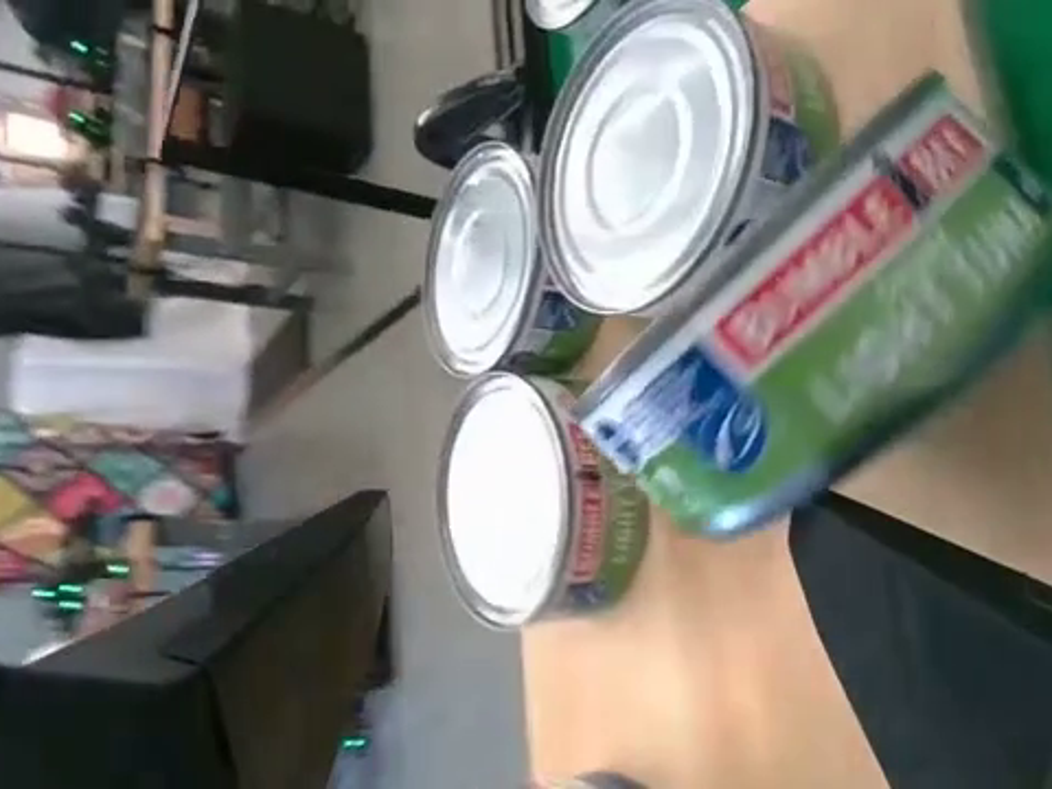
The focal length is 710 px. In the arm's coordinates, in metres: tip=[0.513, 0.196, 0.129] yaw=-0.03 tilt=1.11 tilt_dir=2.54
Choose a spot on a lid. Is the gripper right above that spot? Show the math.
Lid: pixel (483, 266)
Going straight down, the gripper lands at: (1020, 516)
Gap right in the picture: about -0.124 m
Gap up in the picture: about 0.086 m
Picture right, in the arm's axes = (cos(yaw), sin(yaw)) = (cos(-0.03), sin(-0.03)) = (1.000, -0.030)
Picture up, in the arm's axes = (-sin(yaw), cos(yaw)) = (0.030, 1.000)
Move = gap right * picture right + gap up * picture up = -0.124 * (1.000, -0.030) + 0.086 * (0.030, 1.000) = (-0.121, 0.090) m
New position = tip + move = (0.513, 0.196) + (-0.121, 0.090) = (0.392, 0.286) m
Distance to move = sqrt((-0.121)^2 + 0.090^2) = 0.151 m
Lined up (within 0.02 m)? 0.151 >= 0.02, so no
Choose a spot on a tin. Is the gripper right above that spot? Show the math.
Tin: pixel (542, 511)
Going straight down, the gripper lands at: (1020, 516)
Gap right in the picture: about -0.092 m
Gap up in the picture: about 0.002 m
Picture right, in the arm's axes = (cos(yaw), sin(yaw)) = (cos(-0.03), sin(-0.03)) = (1.000, -0.030)
Picture up, in the arm's axes = (-sin(yaw), cos(yaw)) = (0.030, 1.000)
Move = gap right * picture right + gap up * picture up = -0.092 * (1.000, -0.030) + 0.002 * (0.030, 1.000) = (-0.092, 0.005) m
New position = tip + move = (0.513, 0.196) + (-0.092, 0.005) = (0.421, 0.201) m
Distance to move = sqrt((-0.092)^2 + 0.005^2) = 0.092 m
Lined up (within 0.02 m)? 0.092 >= 0.02, so no
